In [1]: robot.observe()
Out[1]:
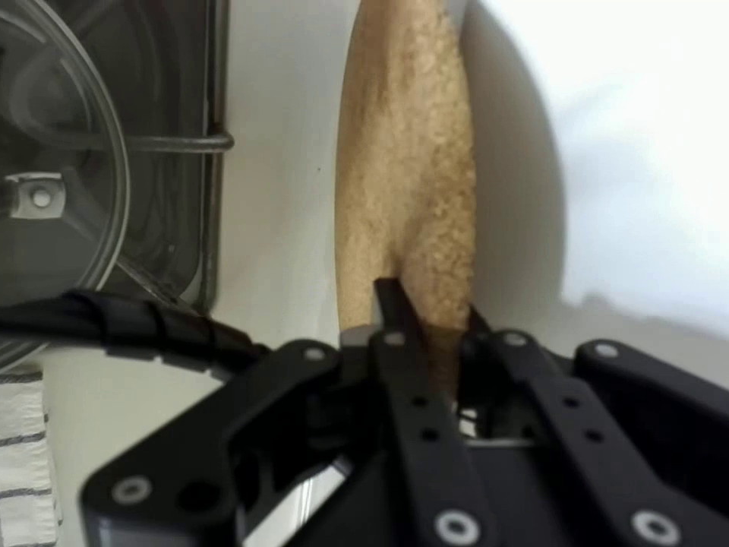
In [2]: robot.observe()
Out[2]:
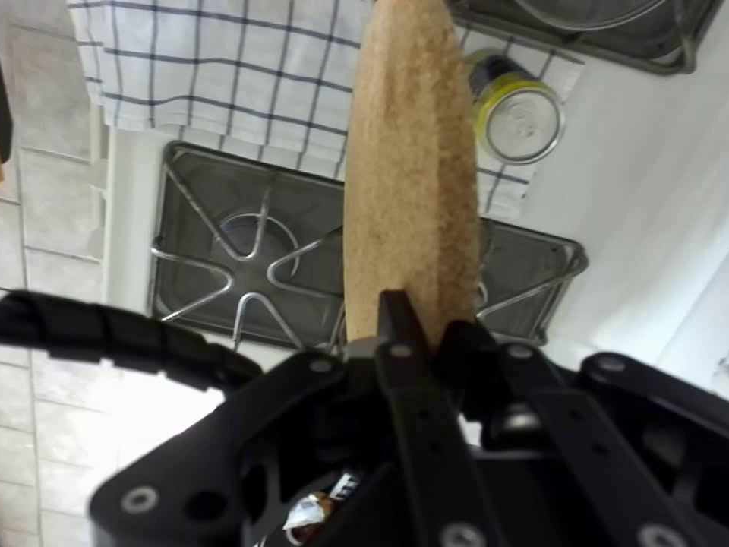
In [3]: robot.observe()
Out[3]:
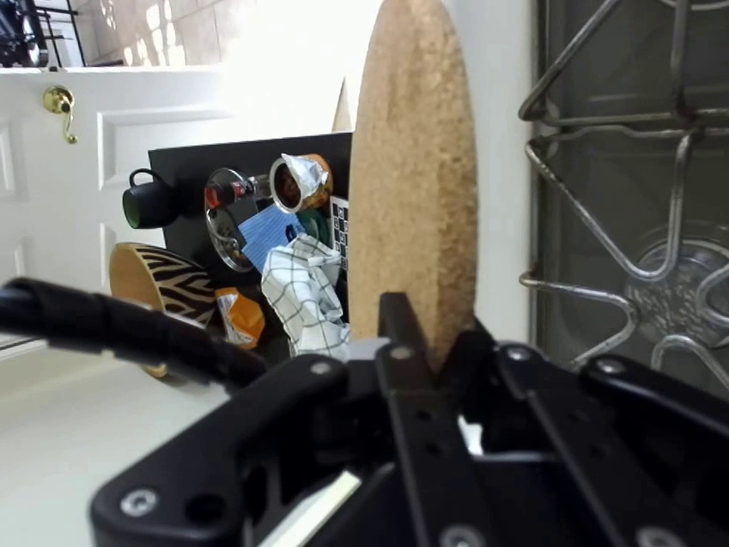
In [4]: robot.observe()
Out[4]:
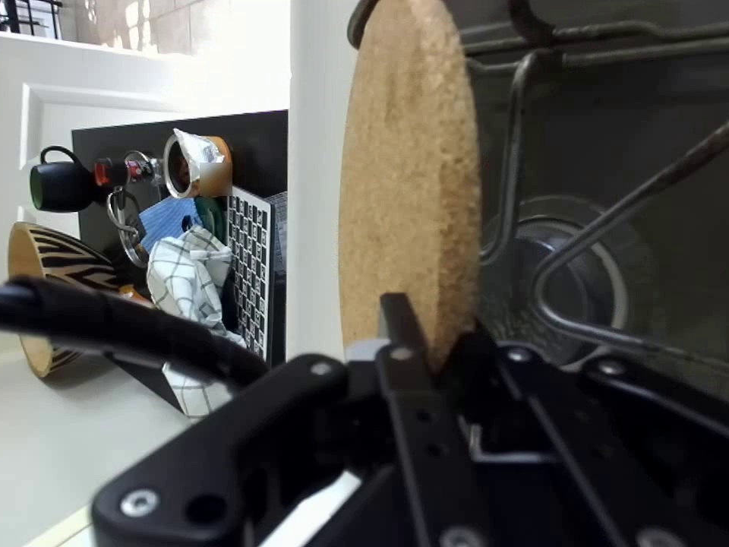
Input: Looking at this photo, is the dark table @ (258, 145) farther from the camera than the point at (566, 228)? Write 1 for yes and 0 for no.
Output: 1
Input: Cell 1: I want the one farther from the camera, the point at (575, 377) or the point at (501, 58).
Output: The point at (501, 58).
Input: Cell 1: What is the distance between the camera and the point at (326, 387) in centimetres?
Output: 11.9cm.
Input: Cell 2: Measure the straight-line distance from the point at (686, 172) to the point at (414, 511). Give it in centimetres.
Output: 57.7cm.
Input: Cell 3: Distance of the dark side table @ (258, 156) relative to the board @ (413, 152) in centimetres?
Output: 83.9cm.
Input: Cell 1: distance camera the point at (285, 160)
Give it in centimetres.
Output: 29.2cm.
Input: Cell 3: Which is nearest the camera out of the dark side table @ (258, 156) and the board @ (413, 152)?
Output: The board.
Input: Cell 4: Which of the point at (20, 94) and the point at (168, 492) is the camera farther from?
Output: The point at (20, 94).
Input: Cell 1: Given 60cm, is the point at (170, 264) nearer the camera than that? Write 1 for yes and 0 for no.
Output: 1
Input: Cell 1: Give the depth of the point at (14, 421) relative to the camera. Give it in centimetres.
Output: 26.9cm.
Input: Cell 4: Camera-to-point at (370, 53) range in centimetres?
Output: 20.0cm.
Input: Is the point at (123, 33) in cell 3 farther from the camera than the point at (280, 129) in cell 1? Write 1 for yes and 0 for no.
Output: 1
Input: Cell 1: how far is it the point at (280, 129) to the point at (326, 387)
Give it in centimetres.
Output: 19.6cm.
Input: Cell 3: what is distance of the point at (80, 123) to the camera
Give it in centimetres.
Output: 128.4cm.
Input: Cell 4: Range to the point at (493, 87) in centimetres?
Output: 27.5cm.
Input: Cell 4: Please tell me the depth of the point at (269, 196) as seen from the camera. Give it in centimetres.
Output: 69.3cm.
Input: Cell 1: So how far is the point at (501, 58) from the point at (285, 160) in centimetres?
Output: 14.7cm.
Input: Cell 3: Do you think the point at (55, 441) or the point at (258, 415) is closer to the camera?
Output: The point at (258, 415).
